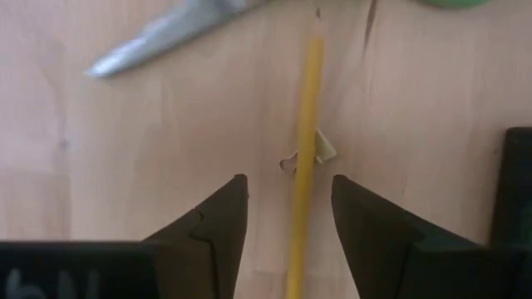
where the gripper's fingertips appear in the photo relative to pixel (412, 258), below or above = above
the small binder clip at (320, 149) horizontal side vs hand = right
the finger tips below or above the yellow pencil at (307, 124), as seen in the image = below
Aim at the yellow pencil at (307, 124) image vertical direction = up
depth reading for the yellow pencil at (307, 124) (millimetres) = 120
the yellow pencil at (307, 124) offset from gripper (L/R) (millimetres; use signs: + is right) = 8
